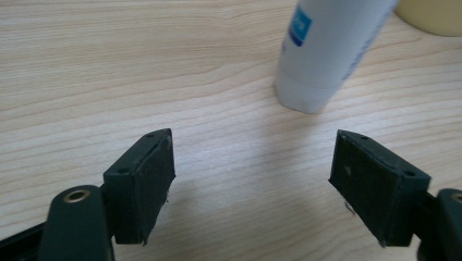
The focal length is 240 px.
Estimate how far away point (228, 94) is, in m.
0.145
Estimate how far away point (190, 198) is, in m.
0.113
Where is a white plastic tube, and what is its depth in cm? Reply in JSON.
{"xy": [327, 53], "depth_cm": 9.9}
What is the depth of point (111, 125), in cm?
13.0
